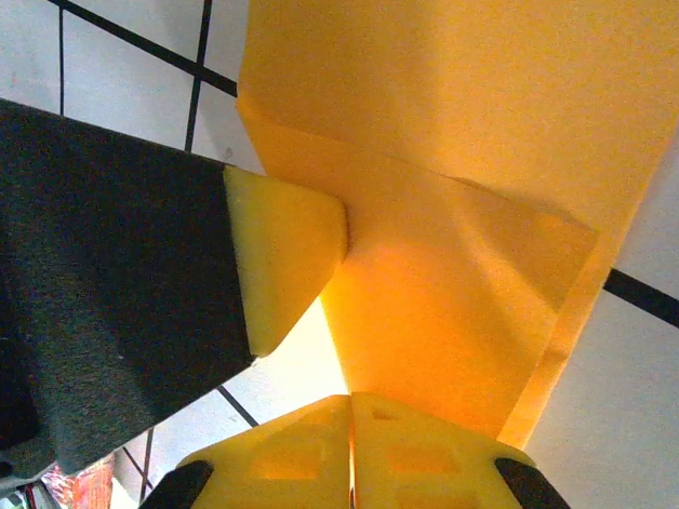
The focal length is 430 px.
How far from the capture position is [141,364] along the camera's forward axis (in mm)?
64

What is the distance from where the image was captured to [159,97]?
0.478 ft

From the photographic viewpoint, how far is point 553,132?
0.073 m

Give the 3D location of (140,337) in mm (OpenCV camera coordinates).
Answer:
(-30, 12, 64)

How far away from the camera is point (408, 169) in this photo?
91mm

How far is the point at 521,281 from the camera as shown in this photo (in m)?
0.081

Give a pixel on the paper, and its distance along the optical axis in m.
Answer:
[470,211], 0.085 m

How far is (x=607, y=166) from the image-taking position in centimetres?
6.9

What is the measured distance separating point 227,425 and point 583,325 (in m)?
0.128

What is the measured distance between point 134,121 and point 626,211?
15.8 cm

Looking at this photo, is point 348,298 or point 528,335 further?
point 348,298

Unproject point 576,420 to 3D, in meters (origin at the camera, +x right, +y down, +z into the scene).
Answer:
(0.045, 0.031, 0.079)

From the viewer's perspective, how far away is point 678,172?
0.064 meters

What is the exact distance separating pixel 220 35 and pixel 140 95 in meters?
0.050

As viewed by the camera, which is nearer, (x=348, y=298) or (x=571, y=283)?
(x=571, y=283)

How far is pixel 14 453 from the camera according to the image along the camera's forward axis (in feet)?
0.200

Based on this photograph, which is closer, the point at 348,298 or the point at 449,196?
the point at 449,196

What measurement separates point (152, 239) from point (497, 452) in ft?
0.201
